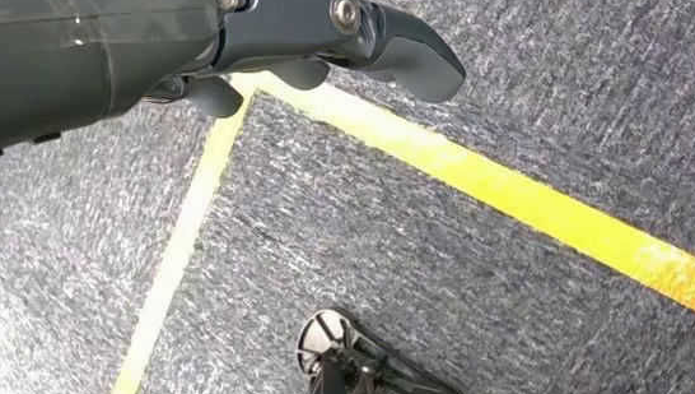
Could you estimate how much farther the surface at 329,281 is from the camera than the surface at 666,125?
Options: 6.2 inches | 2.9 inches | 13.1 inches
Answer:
6.2 inches
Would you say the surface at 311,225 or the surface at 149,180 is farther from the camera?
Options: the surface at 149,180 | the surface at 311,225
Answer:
the surface at 149,180
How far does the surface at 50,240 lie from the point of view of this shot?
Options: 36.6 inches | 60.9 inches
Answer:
36.6 inches
